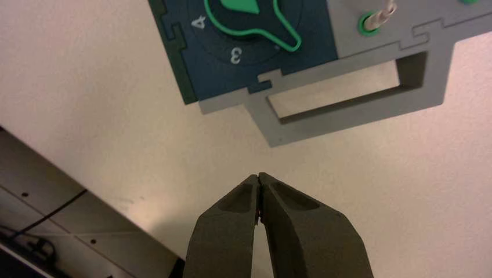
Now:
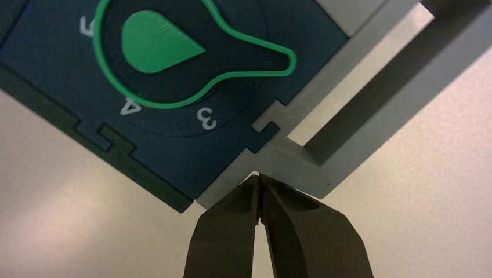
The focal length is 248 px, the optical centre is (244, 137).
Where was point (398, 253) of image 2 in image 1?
[466, 157]
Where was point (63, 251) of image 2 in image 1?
[160, 175]
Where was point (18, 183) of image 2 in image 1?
[128, 119]
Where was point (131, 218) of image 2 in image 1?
[211, 141]
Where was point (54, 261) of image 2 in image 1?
[154, 185]
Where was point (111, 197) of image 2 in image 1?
[194, 124]
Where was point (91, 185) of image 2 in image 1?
[179, 114]
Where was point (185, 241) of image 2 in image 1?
[256, 159]
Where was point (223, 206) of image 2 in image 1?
on the gripper
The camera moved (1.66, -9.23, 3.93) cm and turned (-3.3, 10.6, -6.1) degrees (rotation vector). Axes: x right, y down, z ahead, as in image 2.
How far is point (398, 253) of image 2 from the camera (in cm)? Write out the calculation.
Same point in image 1: (466, 157)
Lens distortion: small
With the camera's turn undone = (466, 157) rotated by (3.3, -10.6, 6.1) degrees = (392, 159)
Parallax in y = 159 - 253 = -94 px
Pixels from centre = 159 - 137 = 22 px
Depth = (focal length * move down - pixels from centre * move ahead) / parallax = (248 * (-9.23) - 22 * 3.93) / (-94) = (-2289.04 - 86.46) / (-94) = -2375.5 / (-94) = 25.3 cm
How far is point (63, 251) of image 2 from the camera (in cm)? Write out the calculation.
Same point in image 1: (160, 175)
Lens distortion: small
With the camera's turn undone = (160, 175) rotated by (3.3, -10.6, 6.1) degrees = (102, 151)
Parallax in y = 151 - 251 = -100 px
Pixels from centre = 151 - 137 = 14 px
Depth = (focal length * move down - pixels from centre * move ahead) / parallax = (248 * (-9.23) - 14 * 3.93) / (-100) = (-2289.04 - 55.02) / (-100) = -2344.06 / (-100) = 23.4 cm
